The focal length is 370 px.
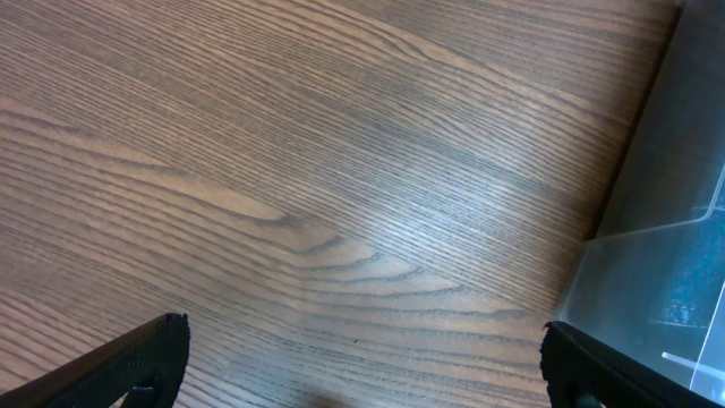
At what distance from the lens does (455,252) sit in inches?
10.32

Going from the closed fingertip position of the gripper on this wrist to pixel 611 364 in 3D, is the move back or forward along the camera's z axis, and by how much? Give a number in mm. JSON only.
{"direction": "back", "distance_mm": 26}

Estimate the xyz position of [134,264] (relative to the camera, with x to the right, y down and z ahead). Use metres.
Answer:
(-0.160, 0.041, 0.253)

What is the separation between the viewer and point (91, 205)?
0.26 m

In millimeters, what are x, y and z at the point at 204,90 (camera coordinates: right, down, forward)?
(-117, -84, 267)

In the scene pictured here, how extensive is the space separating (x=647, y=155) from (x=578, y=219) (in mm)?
60

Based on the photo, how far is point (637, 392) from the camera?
62mm

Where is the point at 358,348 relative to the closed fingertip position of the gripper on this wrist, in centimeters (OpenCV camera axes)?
(-0.3, 6.5, 15.8)

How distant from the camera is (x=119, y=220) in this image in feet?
0.84

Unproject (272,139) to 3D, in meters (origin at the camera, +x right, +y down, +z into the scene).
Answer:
(-0.066, -0.047, 0.265)

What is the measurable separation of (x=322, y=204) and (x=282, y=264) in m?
0.05

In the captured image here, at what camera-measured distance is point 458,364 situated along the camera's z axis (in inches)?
10.03

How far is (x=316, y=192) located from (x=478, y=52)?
161mm

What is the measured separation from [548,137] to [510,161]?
3.5cm

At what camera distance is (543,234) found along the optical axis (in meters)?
0.27

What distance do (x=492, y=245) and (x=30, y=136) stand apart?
1.112 ft

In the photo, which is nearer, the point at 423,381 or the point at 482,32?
the point at 423,381

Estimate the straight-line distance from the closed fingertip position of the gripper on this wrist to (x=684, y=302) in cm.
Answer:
16.2

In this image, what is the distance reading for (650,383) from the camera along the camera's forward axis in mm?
62

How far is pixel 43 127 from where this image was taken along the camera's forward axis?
260 mm

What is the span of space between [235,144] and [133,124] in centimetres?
7.5

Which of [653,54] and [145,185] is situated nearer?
[145,185]

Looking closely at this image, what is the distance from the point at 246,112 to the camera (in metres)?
0.27

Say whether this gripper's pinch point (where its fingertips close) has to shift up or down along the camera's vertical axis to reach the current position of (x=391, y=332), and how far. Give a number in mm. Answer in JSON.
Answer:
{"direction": "down", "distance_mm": 55}
